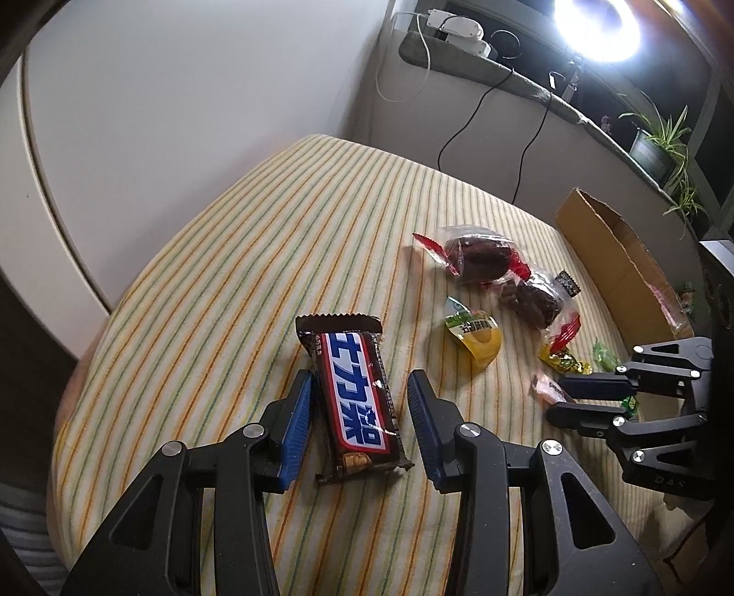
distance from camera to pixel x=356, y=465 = 9.1 cm
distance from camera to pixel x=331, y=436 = 9.7 cm
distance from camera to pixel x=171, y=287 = 13.5 cm
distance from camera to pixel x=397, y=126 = 52.9 cm
